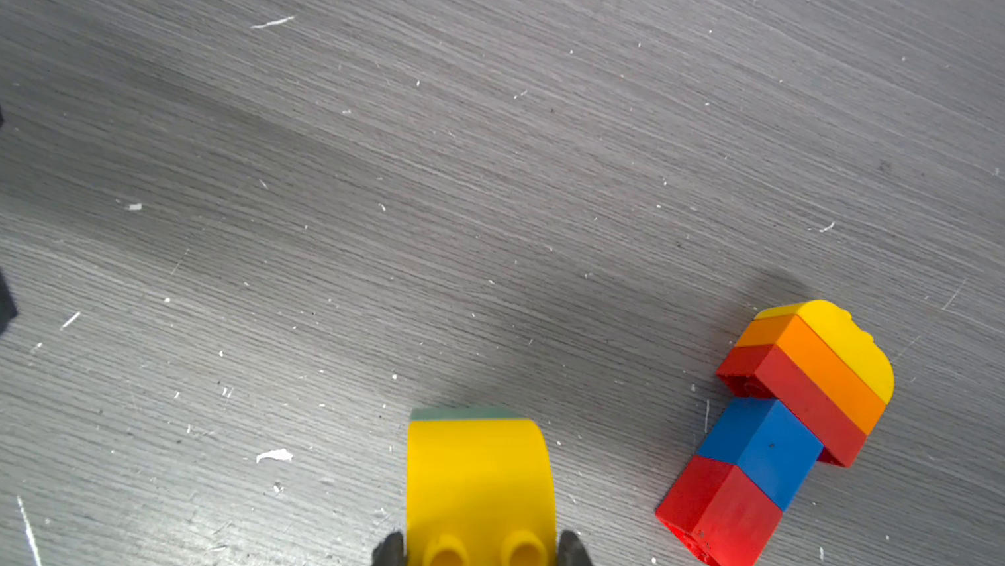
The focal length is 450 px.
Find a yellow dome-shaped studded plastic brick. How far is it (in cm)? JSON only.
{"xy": [832, 322], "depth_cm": 21.6}
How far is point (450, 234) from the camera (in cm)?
23.6
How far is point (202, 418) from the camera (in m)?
0.209
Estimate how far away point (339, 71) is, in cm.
24.1
